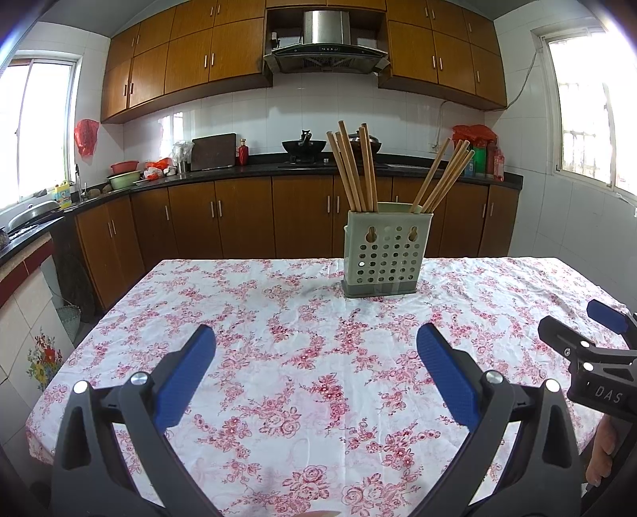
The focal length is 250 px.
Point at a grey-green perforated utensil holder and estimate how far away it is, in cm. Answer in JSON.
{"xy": [385, 243], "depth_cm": 35.3}
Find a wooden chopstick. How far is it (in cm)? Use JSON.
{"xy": [330, 137], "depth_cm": 25.3}
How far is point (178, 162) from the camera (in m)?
1.763
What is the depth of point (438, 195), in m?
0.322
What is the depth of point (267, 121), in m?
1.759
